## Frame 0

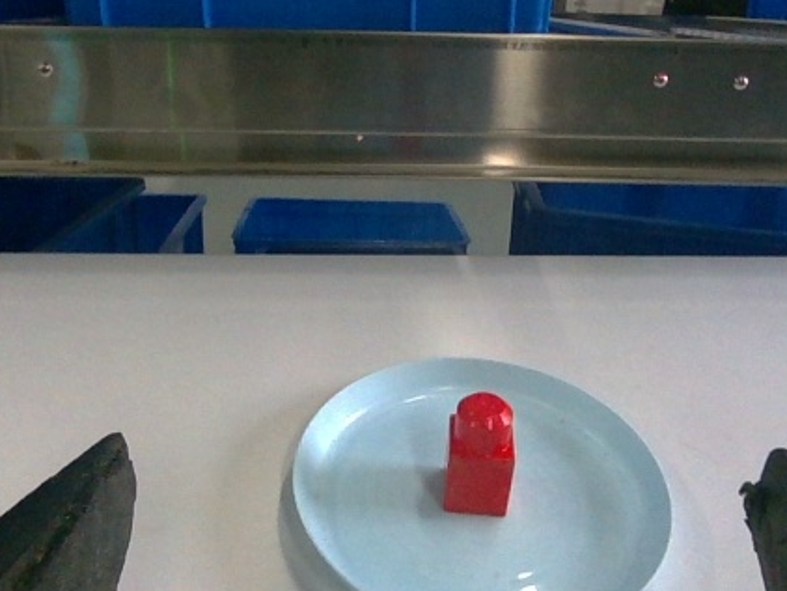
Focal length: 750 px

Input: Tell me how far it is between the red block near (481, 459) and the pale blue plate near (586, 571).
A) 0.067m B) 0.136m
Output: A)
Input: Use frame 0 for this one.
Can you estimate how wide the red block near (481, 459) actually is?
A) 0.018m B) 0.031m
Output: B)
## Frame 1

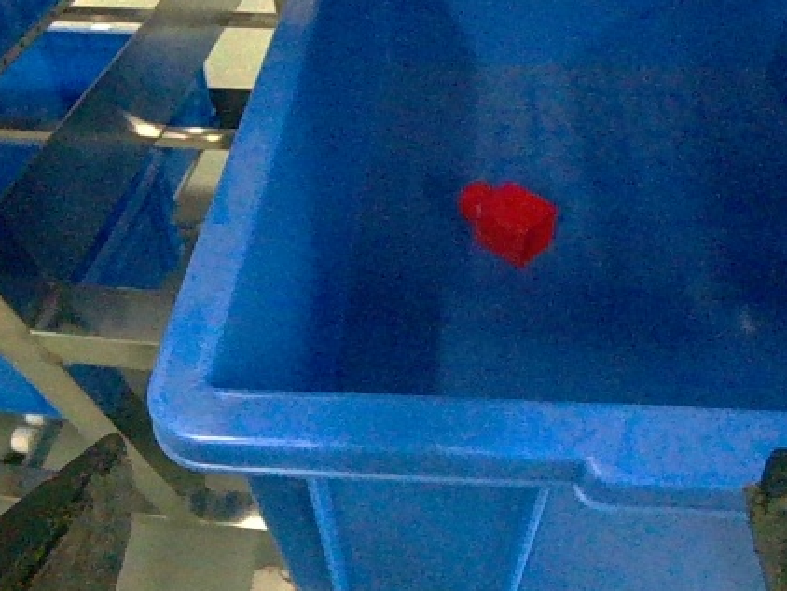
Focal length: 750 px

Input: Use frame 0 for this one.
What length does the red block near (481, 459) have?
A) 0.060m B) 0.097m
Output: A)
